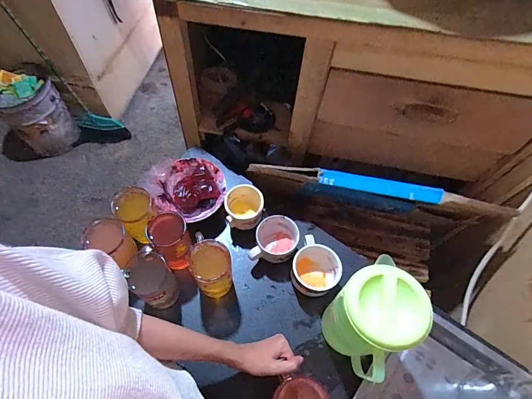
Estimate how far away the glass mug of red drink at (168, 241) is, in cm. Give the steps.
Endpoints: (172, 213), (172, 270)
Actual size ≈ 10.9 cm
Apparent size = 270 - 213 = 57 px
Focal length ≈ 330 px
Depth = focal length × actual size / apparent size = 330 × 10.9 / 57 = 63.1 cm
